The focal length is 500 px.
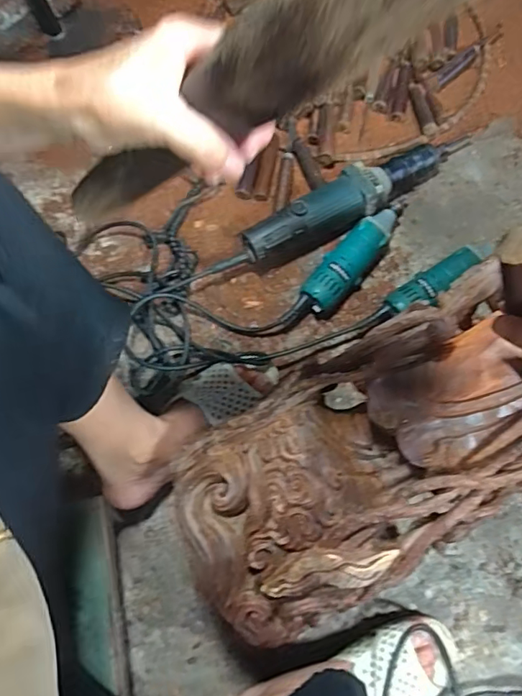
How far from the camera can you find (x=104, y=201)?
37.8 centimetres

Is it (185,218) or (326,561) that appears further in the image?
(185,218)

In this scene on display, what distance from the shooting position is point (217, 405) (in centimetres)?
62.1

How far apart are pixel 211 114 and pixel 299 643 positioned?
550 mm

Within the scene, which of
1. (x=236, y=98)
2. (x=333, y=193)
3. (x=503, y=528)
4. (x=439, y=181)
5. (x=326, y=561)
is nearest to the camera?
(x=236, y=98)

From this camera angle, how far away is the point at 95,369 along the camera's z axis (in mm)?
428

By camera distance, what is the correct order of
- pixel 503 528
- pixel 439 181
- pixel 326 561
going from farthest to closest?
pixel 439 181 → pixel 503 528 → pixel 326 561

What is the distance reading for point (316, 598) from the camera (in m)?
0.433

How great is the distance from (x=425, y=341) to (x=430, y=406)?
0.056 metres

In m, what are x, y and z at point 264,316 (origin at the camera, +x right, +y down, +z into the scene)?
(0.008, -0.046, 0.711)

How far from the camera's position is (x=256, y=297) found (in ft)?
2.370

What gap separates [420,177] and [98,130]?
22.80 inches

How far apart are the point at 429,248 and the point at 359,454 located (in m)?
0.396

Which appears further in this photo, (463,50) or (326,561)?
(463,50)

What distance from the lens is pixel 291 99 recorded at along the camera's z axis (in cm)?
23.8

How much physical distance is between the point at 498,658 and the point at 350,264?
0.491 m

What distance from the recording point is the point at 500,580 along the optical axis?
570mm

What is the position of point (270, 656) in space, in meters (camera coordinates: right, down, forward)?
(0.013, 0.338, 0.573)

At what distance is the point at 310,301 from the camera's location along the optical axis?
67.5 centimetres

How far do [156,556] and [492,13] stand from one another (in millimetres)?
1041

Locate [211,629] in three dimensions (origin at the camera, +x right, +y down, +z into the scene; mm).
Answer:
(-54, 316, 593)

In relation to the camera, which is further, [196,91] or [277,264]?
[277,264]

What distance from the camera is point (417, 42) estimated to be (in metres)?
0.811
